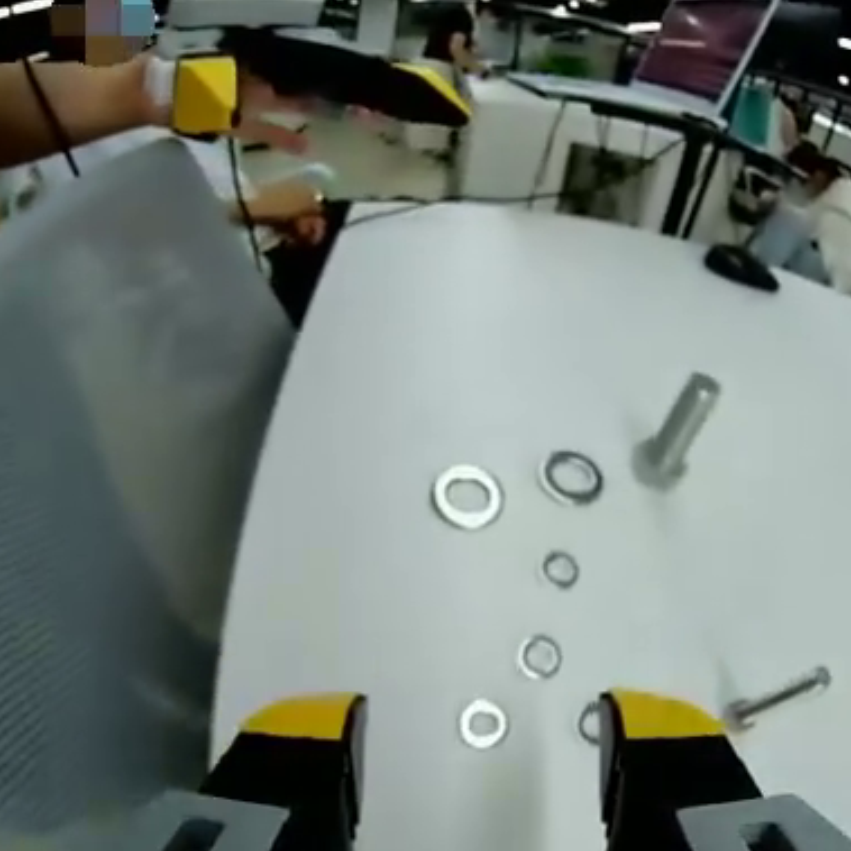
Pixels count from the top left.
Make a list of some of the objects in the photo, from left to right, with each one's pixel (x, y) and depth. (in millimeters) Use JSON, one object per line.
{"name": "silver metal washer", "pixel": [472, 474], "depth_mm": 242}
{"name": "silver metal washer", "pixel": [481, 724], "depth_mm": 168}
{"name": "silver metal washer", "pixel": [540, 656], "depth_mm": 187}
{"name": "silver metal washer", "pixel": [560, 569], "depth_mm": 214}
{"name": "silver metal washer", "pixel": [566, 477], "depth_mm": 247}
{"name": "silver metal bolt", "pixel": [659, 461], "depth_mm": 243}
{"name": "black computer mouse", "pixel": [735, 263], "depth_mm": 453}
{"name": "silver metal bolt", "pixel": [742, 715], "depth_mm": 170}

